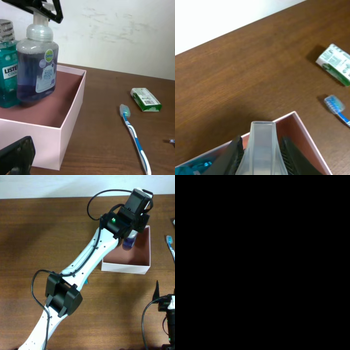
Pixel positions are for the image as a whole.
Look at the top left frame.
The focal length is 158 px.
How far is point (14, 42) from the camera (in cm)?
31.0
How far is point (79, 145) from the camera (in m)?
0.293
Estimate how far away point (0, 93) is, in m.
0.318
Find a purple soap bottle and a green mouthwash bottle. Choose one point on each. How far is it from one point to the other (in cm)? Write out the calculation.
Purple soap bottle: pixel (37, 68), depth ≈ 26.2 cm
Green mouthwash bottle: pixel (2, 63), depth ≈ 28.8 cm
Difference in the image plane ≈ 7.8 cm
Depth difference = 28.8 − 26.2 = 2.6 cm
Straight-line distance = √(difference in the image plane² + depth difference²) = √(7.8² + 2.6²) = 8.2 cm
